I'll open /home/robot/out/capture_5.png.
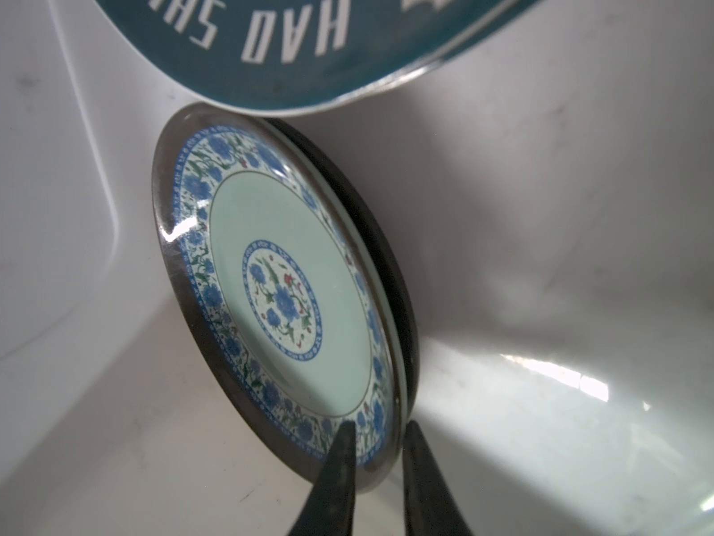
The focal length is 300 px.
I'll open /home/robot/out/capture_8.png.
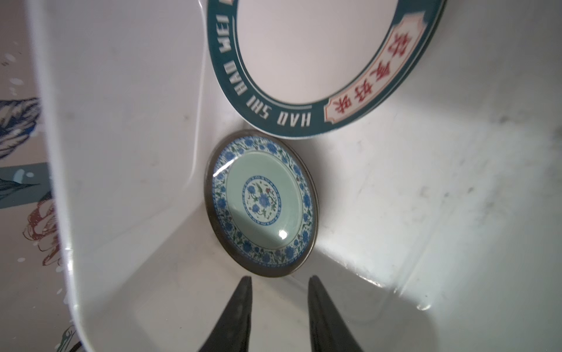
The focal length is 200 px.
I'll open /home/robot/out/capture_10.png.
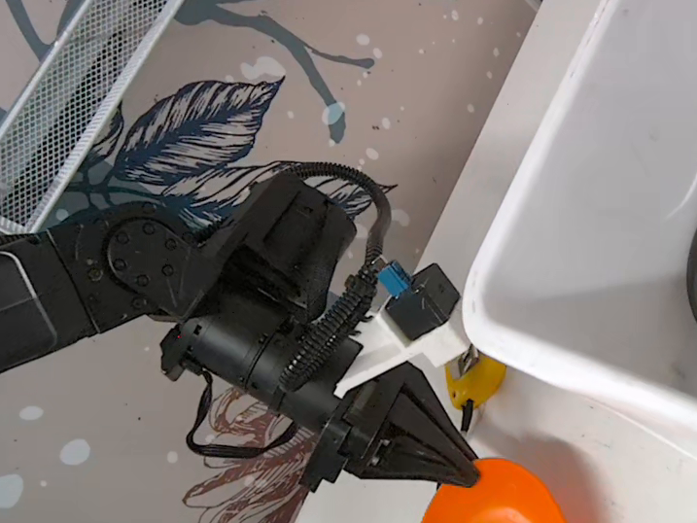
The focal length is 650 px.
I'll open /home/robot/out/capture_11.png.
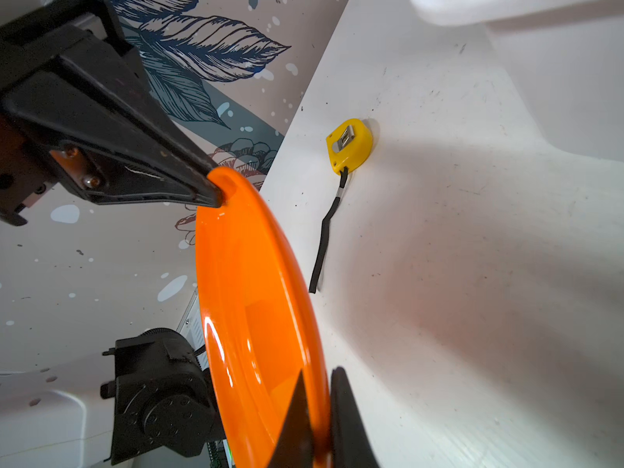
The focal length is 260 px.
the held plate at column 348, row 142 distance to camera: 30.3 centimetres
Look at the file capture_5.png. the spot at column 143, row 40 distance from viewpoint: 8.5 centimetres
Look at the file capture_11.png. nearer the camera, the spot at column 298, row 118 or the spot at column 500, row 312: the spot at column 500, row 312
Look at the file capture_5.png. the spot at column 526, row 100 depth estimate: 6.3 centimetres
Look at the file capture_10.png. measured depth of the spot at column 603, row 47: 35.0 centimetres
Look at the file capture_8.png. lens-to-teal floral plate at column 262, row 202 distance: 22.3 centimetres
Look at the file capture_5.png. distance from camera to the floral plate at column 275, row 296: 14.0 centimetres
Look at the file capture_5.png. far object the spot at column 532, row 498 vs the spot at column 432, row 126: the spot at column 532, row 498
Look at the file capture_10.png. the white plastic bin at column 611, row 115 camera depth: 35.6 centimetres
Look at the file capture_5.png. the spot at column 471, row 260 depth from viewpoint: 8.7 centimetres
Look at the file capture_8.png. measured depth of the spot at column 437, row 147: 14.7 centimetres
